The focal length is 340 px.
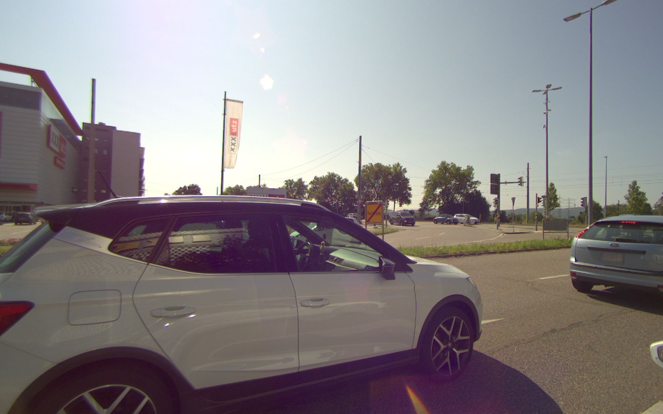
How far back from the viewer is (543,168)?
117ft

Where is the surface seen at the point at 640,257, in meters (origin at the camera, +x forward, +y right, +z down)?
(5.47, 4.97, 0.77)

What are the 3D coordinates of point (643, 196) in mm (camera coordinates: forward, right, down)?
(57867, 52907, -1731)

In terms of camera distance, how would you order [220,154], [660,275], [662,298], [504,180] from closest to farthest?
1. [660,275]
2. [662,298]
3. [220,154]
4. [504,180]

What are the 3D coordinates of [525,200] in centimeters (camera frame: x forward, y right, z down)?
(7110, 4031, -142)

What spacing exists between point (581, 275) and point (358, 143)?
42.9 metres

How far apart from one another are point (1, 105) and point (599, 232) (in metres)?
89.6

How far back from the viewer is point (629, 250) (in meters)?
5.63

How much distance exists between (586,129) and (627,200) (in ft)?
182

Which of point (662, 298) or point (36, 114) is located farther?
point (36, 114)

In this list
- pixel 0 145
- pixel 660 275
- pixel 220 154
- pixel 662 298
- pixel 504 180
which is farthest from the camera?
pixel 0 145

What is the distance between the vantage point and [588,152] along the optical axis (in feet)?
59.7

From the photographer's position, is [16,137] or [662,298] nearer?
[662,298]

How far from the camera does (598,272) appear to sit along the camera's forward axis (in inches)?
232

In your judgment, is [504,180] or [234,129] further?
[504,180]

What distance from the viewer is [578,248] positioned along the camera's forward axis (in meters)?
6.29

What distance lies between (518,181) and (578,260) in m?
42.7

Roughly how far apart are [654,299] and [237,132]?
2553 cm

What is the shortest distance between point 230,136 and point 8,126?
214ft

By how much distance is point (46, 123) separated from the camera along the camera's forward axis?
7193cm

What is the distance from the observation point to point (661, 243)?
17.6 feet

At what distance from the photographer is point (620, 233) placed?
22.8 ft

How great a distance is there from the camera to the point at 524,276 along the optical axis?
306 inches
